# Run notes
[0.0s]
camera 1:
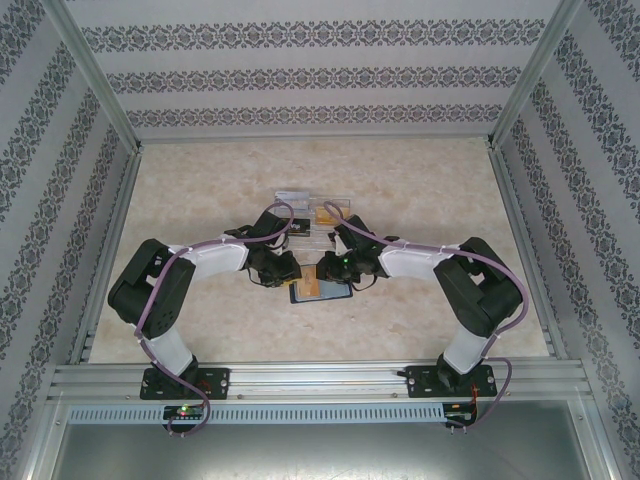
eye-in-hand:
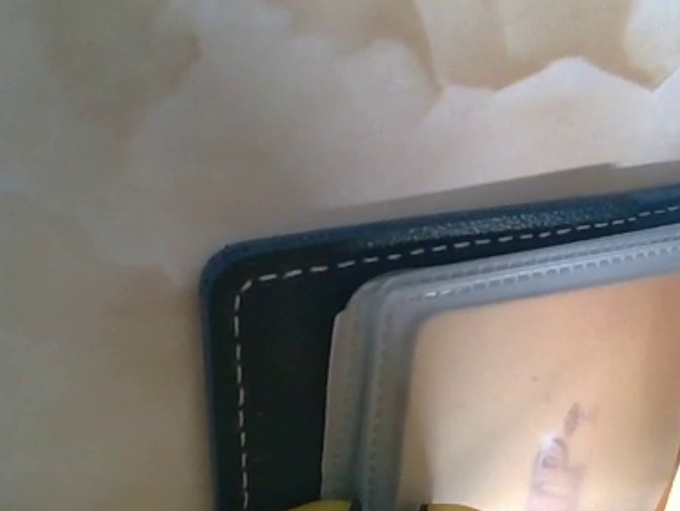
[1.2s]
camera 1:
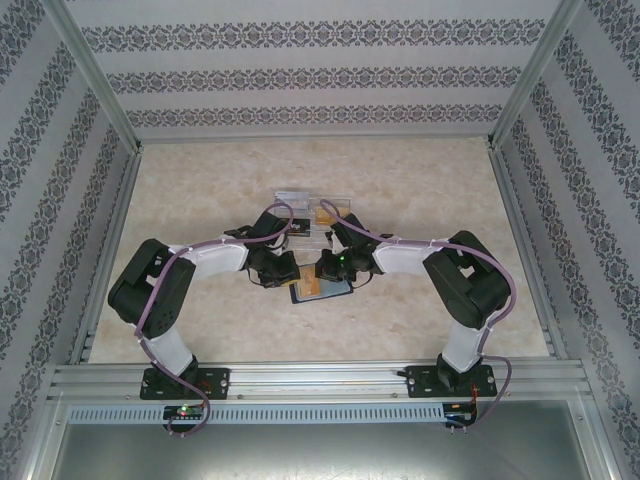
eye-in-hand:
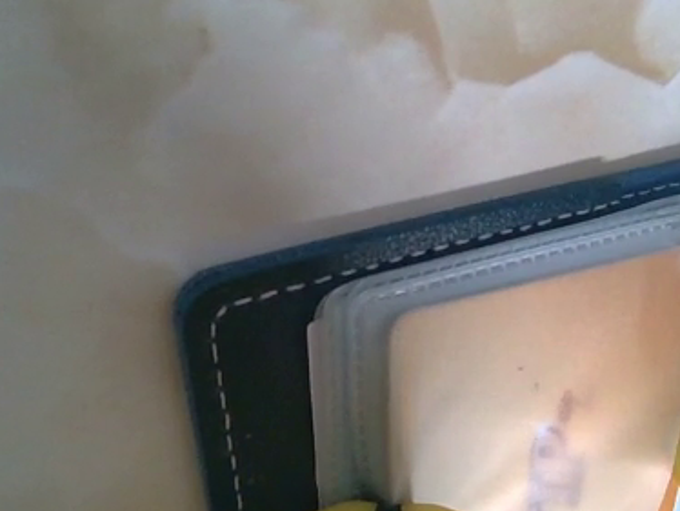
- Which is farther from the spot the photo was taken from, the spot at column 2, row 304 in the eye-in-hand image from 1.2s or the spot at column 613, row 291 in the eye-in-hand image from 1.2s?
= spot at column 613, row 291 in the eye-in-hand image from 1.2s
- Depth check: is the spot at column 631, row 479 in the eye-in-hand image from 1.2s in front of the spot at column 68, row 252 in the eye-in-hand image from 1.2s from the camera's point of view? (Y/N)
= N
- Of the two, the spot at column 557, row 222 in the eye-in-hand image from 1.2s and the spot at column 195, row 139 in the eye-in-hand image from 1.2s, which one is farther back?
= spot at column 557, row 222 in the eye-in-hand image from 1.2s
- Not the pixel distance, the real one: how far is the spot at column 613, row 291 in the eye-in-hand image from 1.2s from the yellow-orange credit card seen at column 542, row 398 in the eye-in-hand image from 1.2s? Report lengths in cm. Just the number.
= 1.7
